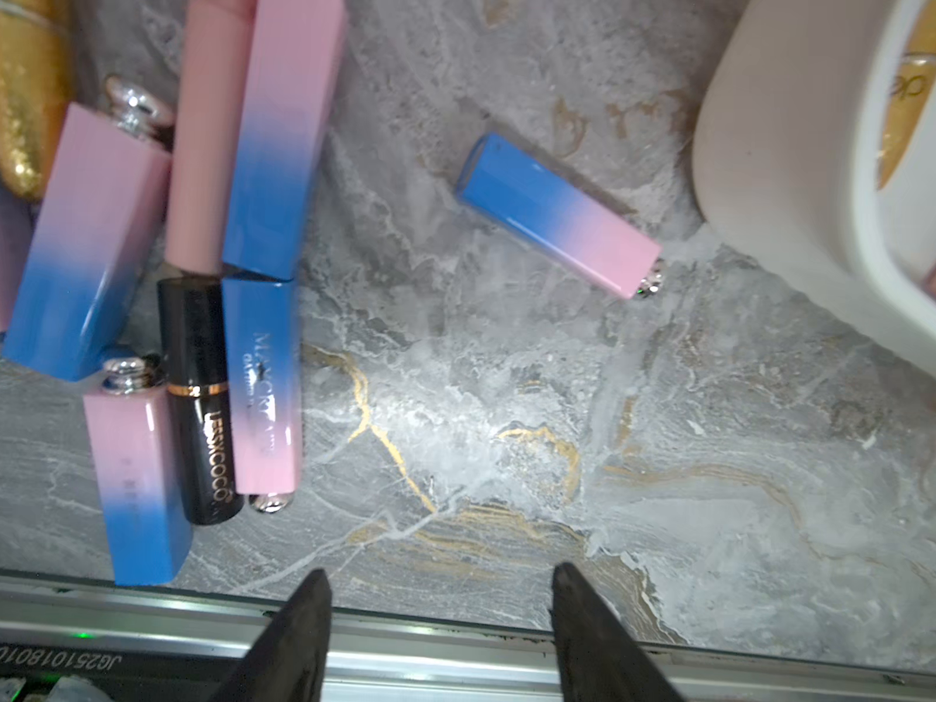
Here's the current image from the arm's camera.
fingertips to the lone blue-to-pink lipstick along approach axis:
66 mm.
the lone blue-to-pink lipstick horizontal side vs hand:
Right.
Image vertical correction to aim the gripper at the lone blue-to-pink lipstick:
Up.
